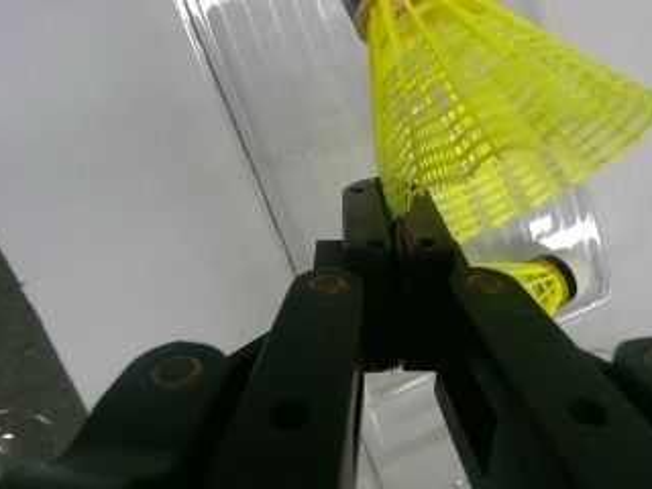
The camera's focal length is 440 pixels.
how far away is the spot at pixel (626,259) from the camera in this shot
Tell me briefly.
Roughly 230 mm from the viewpoint.
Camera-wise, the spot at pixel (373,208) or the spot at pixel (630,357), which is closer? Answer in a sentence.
Pretty sure it's the spot at pixel (630,357).
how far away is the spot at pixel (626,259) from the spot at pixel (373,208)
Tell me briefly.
Estimated: 200 mm.
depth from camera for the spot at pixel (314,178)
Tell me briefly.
Roughly 207 mm from the viewpoint.
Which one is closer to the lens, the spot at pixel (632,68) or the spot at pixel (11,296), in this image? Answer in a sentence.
I'd say the spot at pixel (632,68).
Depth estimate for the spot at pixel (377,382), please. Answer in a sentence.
It's roughly 227 mm from the lens.
